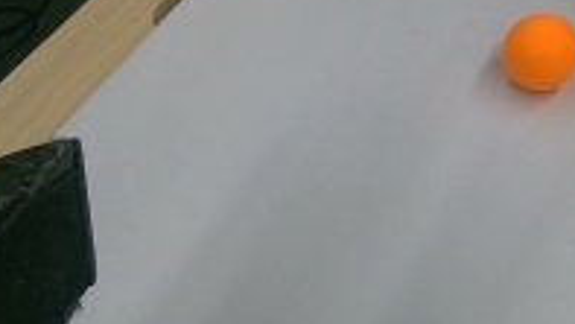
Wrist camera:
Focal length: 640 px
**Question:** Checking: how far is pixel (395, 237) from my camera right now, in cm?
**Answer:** ~30cm

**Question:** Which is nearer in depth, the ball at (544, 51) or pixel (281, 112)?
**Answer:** The ball at (544, 51)

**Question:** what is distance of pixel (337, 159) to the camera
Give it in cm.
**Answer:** ~34cm

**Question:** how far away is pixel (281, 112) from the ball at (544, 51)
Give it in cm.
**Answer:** ~15cm

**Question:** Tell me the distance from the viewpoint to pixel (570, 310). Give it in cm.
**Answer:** ~27cm

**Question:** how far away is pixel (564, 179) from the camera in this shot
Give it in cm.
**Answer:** ~30cm

